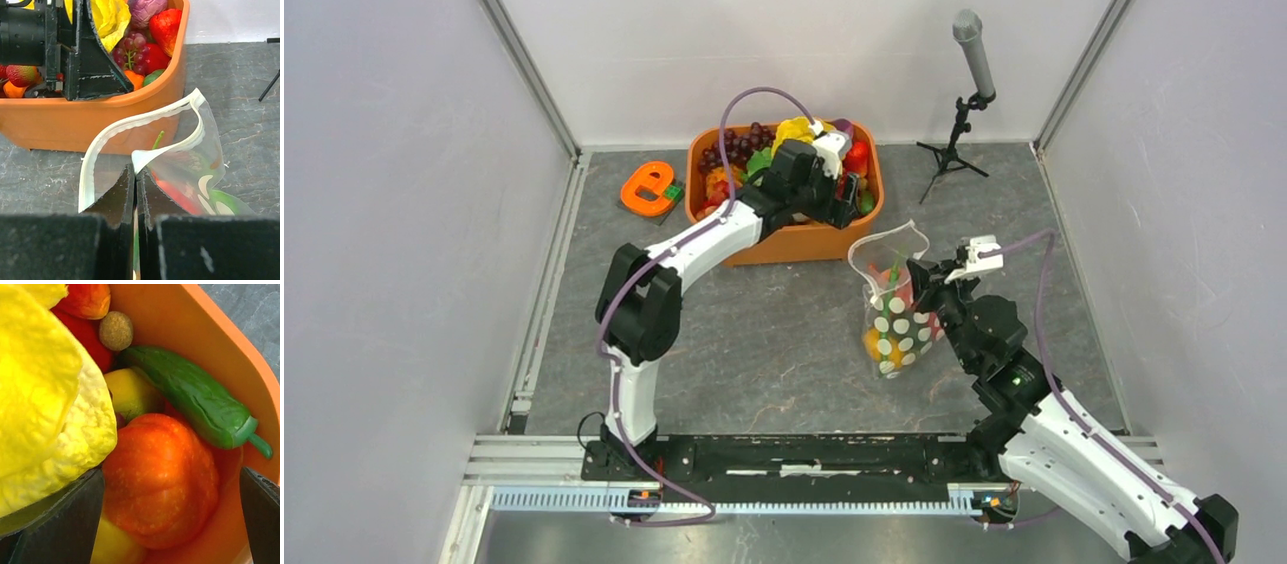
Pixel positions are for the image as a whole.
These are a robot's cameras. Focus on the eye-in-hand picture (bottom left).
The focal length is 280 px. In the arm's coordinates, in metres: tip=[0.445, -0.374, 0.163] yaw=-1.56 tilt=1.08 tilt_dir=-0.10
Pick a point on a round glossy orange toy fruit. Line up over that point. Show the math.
Round glossy orange toy fruit: pixel (161, 477)
Spot straight below the gripper: (170, 473)
Gap right in the image ≈ -0.005 m
Gap up in the image ≈ -0.002 m
Image right, in the arm's axes = (cos(yaw), sin(yaw)) = (cos(-1.56), sin(-1.56)) = (0.011, -1.000)
Image up, in the arm's axes = (-sin(yaw), cos(yaw)) = (1.000, 0.011)
Move = gap right × image right + gap up × image up = -0.005 × (0.011, -1.000) + (-0.002) × (1.000, 0.011) = (-0.002, 0.005) m
Target = tip + move = (0.445, -0.374) + (-0.002, 0.005) = (0.443, -0.369) m
Length of the move = √((-0.002)² + 0.005²) = 0.005 m
Lined up before moving (within 0.02 m)? 0.005 < 0.02, so yes
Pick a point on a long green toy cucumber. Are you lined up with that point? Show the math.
Long green toy cucumber: pixel (196, 399)
Spot straight below the gripper: (170, 473)
Gap right in the image ≈ 0.016 m
Gap up in the image ≈ 0.044 m
Image right, in the arm's axes = (cos(yaw), sin(yaw)) = (cos(-1.56), sin(-1.56)) = (0.011, -1.000)
Image up, in the arm's axes = (-sin(yaw), cos(yaw)) = (1.000, 0.011)
Move = gap right × image right + gap up × image up = 0.016 × (0.011, -1.000) + 0.044 × (1.000, 0.011) = (0.044, -0.016) m
Target = tip + move = (0.445, -0.374) + (0.044, -0.016) = (0.489, -0.390) m
Length of the move = √(0.044² + (-0.016)²) = 0.047 m
Lined up (within 0.02 m)? 0.047 ≥ 0.02, so no
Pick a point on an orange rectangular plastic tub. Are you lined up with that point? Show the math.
Orange rectangular plastic tub: pixel (258, 393)
Spot straight below the gripper: (170, 473)
Gap right in the image ≈ 0.047 m
Gap up in the image ≈ 0.044 m
Image right, in the arm's axes = (cos(yaw), sin(yaw)) = (cos(-1.56), sin(-1.56)) = (0.011, -1.000)
Image up, in the arm's axes = (-sin(yaw), cos(yaw)) = (1.000, 0.011)
Move = gap right × image right + gap up × image up = 0.047 × (0.011, -1.000) + 0.044 × (1.000, 0.011) = (0.045, -0.047) m
Target = tip + move = (0.445, -0.374) + (0.045, -0.047) = (0.490, -0.421) m
Length of the move = √(0.045² + (-0.047)²) = 0.065 m
Lined up (within 0.02 m)? 0.065 ≥ 0.02, so no
